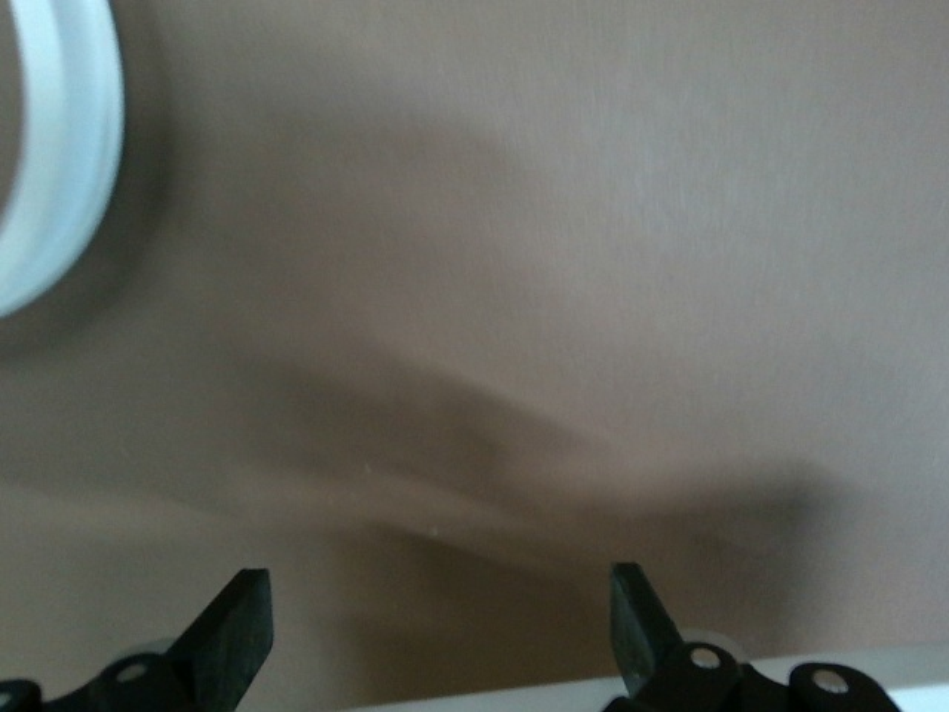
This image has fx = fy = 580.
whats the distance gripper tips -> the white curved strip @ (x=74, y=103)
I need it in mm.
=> 152 mm.
